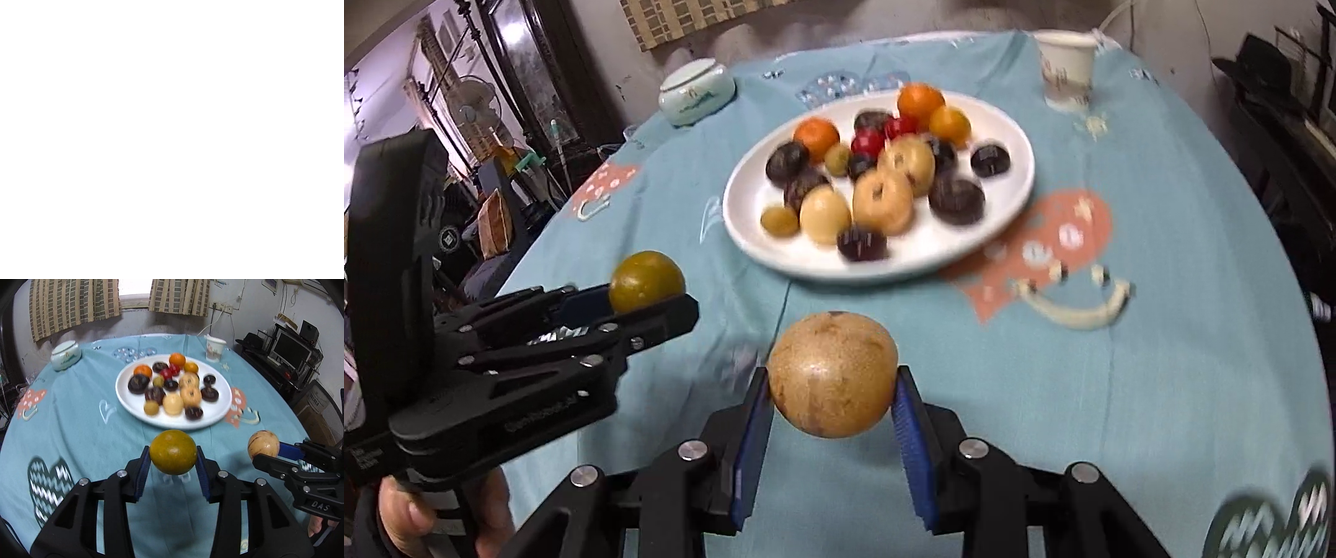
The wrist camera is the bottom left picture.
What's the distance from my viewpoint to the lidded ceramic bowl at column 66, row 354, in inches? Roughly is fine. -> That's 12 inches.
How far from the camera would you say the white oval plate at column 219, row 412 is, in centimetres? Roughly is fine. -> Maybe 24 centimetres.
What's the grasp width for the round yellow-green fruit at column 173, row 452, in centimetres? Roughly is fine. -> Looks like 4 centimetres.
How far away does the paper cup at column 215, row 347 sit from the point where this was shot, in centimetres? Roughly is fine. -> The paper cup at column 215, row 347 sits about 39 centimetres away.
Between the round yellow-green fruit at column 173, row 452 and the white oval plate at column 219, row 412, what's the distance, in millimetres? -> I get 178 millimetres.
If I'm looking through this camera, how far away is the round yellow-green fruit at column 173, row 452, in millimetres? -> Around 94 millimetres.
